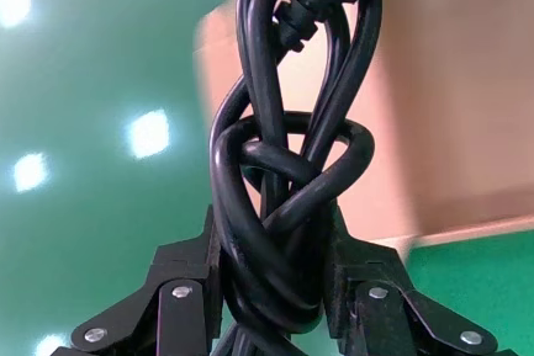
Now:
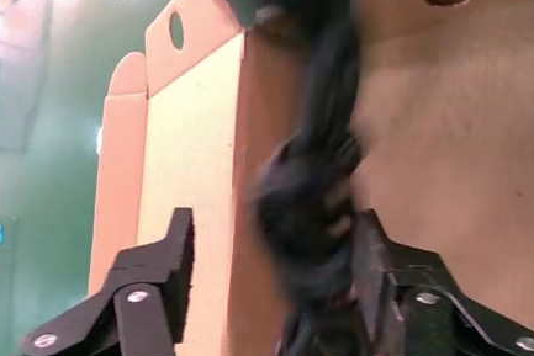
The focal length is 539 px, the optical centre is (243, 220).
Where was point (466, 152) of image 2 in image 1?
out of view
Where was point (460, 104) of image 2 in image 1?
out of view
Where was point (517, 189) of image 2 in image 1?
out of view
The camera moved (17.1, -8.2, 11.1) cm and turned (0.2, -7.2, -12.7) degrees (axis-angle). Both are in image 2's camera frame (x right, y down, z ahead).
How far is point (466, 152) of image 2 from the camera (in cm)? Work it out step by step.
In image 1: out of view, so can't triangulate
Depth ≈ 23.2 cm
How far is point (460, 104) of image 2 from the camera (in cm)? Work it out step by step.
In image 1: out of view, so can't triangulate
Depth ≈ 23.5 cm
